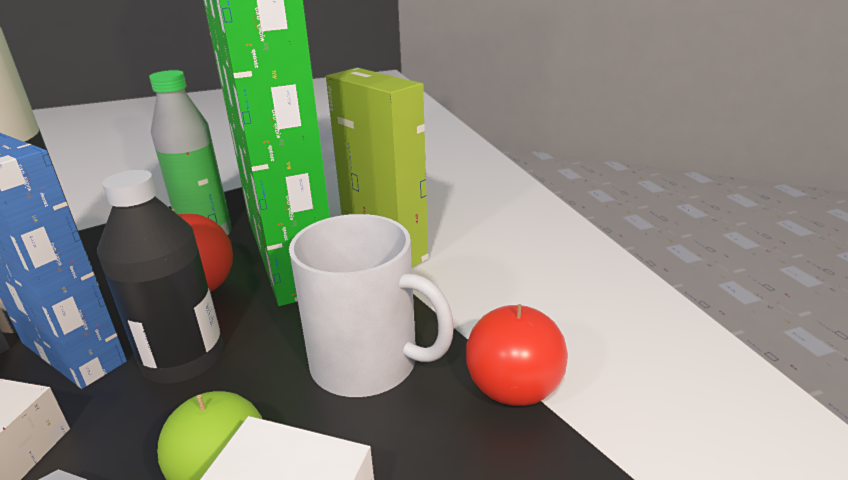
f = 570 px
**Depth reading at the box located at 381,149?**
49.5cm

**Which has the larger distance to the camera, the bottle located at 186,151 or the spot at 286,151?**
The bottle located at 186,151

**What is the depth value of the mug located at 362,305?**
37.0cm

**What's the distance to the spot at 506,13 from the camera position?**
283.4cm

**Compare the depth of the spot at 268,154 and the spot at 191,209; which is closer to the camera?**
The spot at 268,154

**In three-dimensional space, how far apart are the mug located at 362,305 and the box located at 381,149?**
17.3cm

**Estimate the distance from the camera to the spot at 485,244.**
59.3cm

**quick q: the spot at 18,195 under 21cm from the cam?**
No

